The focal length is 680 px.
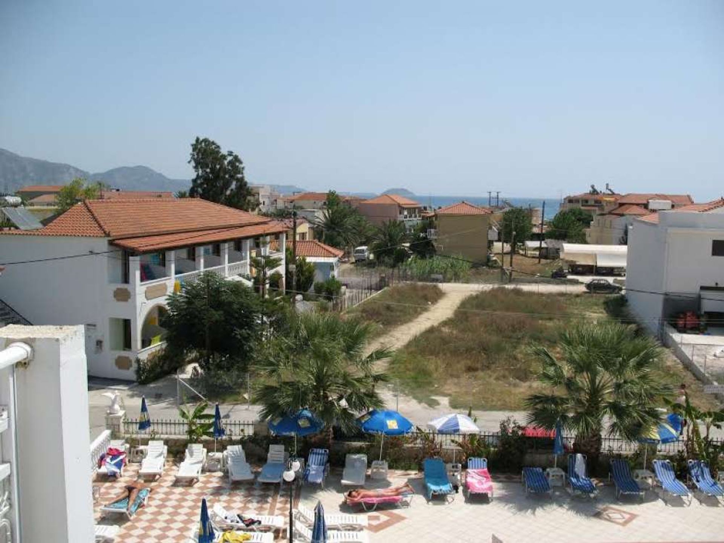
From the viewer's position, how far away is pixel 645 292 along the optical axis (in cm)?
3569

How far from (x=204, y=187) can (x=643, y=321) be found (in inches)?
1551

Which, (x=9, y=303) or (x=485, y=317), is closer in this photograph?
(x=9, y=303)

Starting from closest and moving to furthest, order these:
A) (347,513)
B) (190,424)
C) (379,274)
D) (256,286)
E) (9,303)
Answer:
(347,513) → (190,424) → (9,303) → (256,286) → (379,274)

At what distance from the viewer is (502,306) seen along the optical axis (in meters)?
38.0

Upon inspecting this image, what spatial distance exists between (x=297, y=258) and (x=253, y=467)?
28.7 meters

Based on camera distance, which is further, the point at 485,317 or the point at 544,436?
the point at 485,317

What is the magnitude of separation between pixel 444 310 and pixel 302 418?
2285 cm

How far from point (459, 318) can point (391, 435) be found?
61.1 ft

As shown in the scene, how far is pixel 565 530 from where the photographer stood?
14.1m

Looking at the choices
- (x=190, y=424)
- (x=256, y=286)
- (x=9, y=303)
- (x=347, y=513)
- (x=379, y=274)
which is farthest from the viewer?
(x=379, y=274)

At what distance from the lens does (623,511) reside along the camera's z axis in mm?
14969

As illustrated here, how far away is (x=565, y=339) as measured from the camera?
1697 cm

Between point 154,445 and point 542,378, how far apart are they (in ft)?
32.1

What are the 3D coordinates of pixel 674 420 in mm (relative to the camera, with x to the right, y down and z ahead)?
(8049, 3838, 17422)

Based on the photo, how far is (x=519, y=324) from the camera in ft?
109

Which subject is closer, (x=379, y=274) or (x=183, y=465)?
(x=183, y=465)

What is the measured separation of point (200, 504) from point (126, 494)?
159cm

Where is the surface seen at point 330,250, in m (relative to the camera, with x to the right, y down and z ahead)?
(-2.28, -1.53, 49.66)

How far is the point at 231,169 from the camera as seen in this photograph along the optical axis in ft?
197

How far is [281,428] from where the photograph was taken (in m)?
16.2

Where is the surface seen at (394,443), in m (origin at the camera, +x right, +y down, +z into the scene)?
(0.83, 4.39, 17.28)

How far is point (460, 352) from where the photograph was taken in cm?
2833
